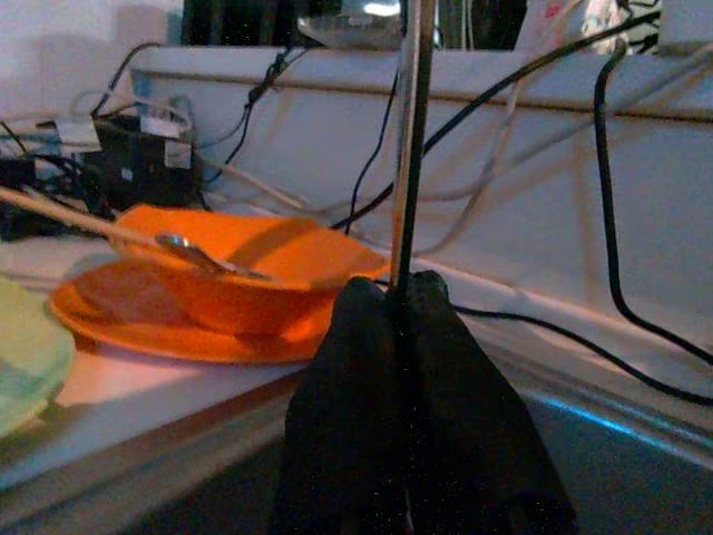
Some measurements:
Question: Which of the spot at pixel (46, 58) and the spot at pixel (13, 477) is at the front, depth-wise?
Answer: The closer one is the spot at pixel (13, 477).

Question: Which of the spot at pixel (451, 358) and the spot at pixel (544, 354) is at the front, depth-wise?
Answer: The closer one is the spot at pixel (451, 358).

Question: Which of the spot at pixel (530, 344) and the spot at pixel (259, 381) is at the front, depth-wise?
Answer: The closer one is the spot at pixel (259, 381).

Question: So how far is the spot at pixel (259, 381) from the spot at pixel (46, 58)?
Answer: Around 681 mm, point to point.

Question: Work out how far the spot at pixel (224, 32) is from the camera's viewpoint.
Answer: 680 mm or so.

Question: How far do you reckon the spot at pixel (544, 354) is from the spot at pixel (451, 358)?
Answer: That's roughly 336 mm.

